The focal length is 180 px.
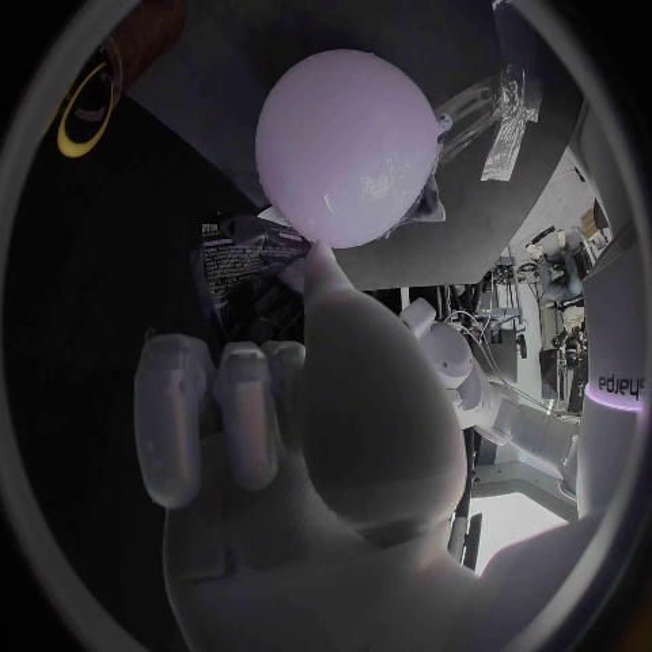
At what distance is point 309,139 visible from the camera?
10.2 centimetres

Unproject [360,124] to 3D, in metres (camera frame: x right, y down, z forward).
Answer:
(0.025, -0.105, 0.090)

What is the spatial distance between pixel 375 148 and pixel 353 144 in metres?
0.016

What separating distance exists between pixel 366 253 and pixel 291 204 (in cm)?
38.9

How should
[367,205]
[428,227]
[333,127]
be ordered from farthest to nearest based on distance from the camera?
1. [428,227]
2. [367,205]
3. [333,127]

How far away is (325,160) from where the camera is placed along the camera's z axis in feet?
0.357

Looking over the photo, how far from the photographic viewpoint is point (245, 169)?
25.2 centimetres

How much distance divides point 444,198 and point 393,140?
0.919ft

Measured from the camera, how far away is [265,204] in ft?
1.096

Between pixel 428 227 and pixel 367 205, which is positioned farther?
pixel 428 227

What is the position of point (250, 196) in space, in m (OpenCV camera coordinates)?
(-0.140, -0.204, 0.309)

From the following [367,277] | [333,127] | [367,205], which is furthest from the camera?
[367,277]

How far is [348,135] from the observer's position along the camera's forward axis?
9.5cm

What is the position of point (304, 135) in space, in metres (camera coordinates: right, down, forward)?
(-0.012, -0.107, 0.101)

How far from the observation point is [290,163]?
0.385 feet

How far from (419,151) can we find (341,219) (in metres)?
0.079

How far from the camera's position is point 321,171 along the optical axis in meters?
0.115

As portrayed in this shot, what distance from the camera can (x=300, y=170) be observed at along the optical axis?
11.8 cm

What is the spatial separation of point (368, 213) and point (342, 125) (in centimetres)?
6.2

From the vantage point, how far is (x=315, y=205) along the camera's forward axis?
136mm

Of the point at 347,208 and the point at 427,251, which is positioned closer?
the point at 347,208

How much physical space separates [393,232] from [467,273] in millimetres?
348

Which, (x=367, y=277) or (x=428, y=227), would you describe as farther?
(x=367, y=277)
